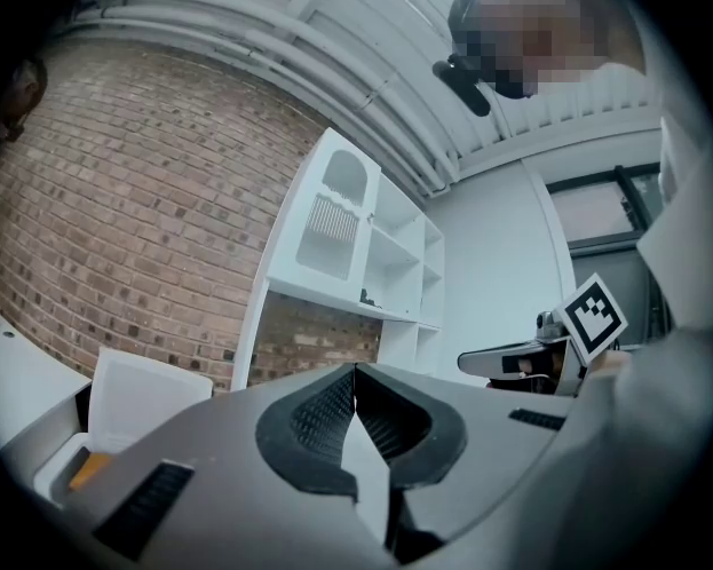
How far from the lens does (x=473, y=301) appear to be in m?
1.113

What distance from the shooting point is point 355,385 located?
10.1 centimetres

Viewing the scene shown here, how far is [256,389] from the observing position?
0.229ft

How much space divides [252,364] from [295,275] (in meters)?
0.474

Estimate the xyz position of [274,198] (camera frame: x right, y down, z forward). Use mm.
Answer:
(-387, -407, 714)

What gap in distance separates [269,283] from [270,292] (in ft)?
1.021

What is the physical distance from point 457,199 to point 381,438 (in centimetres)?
189.7

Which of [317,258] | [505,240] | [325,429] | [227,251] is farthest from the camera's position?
[505,240]

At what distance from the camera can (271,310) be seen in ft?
2.240

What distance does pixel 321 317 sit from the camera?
0.834 metres

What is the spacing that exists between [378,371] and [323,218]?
52.3cm

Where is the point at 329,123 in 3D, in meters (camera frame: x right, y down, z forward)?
(-0.194, -1.178, 0.964)

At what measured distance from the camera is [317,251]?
1.668 ft

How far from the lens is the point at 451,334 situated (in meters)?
1.147

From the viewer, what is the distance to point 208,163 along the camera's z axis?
509mm

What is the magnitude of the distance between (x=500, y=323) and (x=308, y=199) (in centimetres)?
128.6

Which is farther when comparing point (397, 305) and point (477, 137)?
point (477, 137)

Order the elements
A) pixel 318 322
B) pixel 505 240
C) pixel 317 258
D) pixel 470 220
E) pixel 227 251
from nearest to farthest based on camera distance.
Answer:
1. pixel 317 258
2. pixel 227 251
3. pixel 318 322
4. pixel 505 240
5. pixel 470 220

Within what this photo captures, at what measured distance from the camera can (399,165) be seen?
1.324 m

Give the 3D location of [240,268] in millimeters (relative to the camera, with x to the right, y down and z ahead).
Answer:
(-463, -65, 614)

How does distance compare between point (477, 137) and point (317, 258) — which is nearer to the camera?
point (317, 258)

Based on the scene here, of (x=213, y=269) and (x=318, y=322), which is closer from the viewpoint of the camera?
(x=213, y=269)

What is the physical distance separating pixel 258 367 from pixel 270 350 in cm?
9.0
